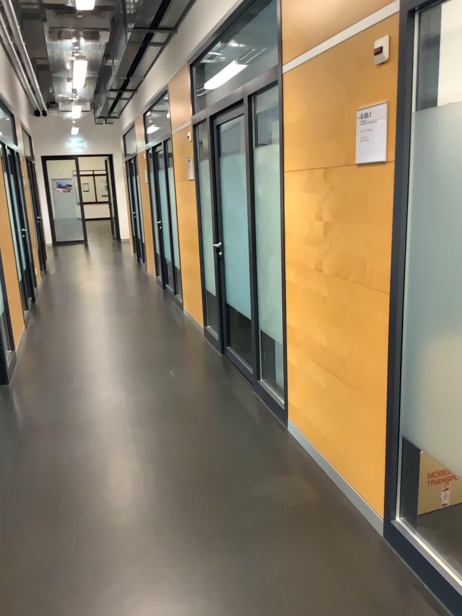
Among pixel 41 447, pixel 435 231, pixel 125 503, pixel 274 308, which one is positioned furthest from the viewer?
pixel 274 308

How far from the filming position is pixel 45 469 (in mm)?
2830

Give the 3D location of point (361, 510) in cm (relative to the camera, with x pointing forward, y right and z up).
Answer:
(236, 61, -97)

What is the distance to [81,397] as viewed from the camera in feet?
12.4

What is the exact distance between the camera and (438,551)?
2.17m

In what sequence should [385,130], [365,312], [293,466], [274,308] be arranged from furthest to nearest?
[274,308] → [293,466] → [365,312] → [385,130]

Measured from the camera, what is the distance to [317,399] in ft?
9.02

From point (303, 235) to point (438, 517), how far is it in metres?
1.49

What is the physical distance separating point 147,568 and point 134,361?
2538 millimetres

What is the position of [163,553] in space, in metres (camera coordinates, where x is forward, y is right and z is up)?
(2.16, -0.28, -1.07)

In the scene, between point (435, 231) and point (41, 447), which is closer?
point (435, 231)

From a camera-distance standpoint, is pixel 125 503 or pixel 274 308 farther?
pixel 274 308

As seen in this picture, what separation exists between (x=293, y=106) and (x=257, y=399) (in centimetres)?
199

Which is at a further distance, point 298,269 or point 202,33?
point 202,33

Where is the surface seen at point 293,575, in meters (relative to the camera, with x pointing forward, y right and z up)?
(2.01, 0.25, -1.08)

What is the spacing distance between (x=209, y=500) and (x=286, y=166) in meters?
1.73

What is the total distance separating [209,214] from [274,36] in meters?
2.05

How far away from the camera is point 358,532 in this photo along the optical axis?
225 cm

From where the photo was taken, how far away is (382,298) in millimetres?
2025

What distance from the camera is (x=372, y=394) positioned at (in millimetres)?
2164

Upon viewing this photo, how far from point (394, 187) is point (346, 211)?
39cm

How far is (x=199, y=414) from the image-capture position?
11.3 ft

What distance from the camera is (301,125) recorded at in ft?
8.29
